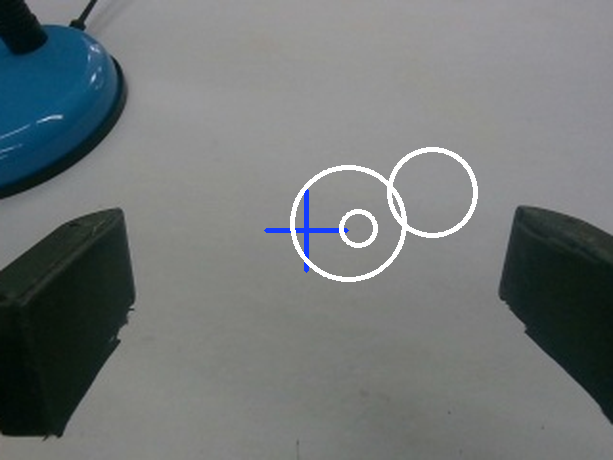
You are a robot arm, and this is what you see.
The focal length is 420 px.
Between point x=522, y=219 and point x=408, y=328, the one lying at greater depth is point x=408, y=328.
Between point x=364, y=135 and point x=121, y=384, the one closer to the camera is point x=121, y=384.
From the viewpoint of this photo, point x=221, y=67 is 27 cm away.
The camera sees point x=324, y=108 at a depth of 23 cm.
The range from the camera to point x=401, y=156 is 21 cm.
